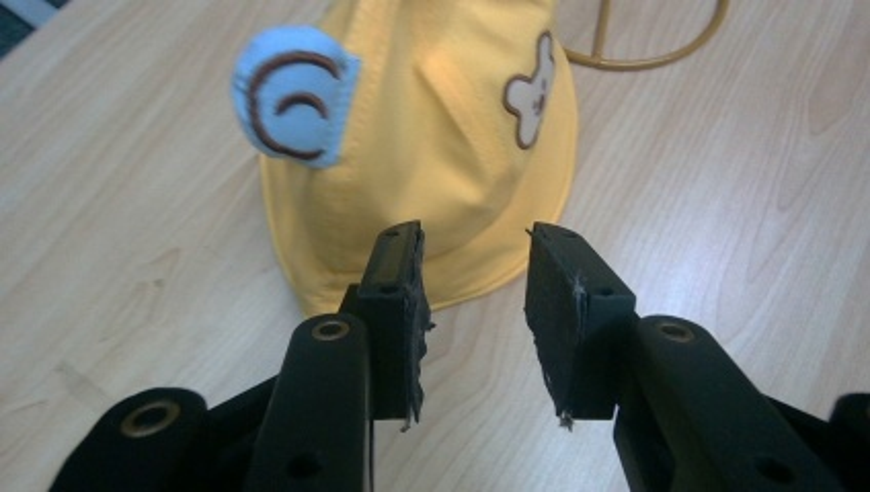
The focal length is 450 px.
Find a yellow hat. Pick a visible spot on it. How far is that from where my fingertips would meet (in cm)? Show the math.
Where the fingertips would meet: pixel (473, 275), depth ≈ 11.4 cm
Yellow hat: pixel (407, 105), depth ≈ 17.0 cm
Forward = object depth - fingertip depth = 17.0 - 11.4 = 5.6 cm
Right of the fingertips ≈ -2.0 cm
Down from the fingertips ≈ -6.1 cm
Distance = √(forward² + right² + down²) = √(5.6² + (-2.0)² + (-6.1)²) = 8.5 cm
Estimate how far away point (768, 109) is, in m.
0.27
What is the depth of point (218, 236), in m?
0.26
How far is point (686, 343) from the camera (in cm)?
6.8
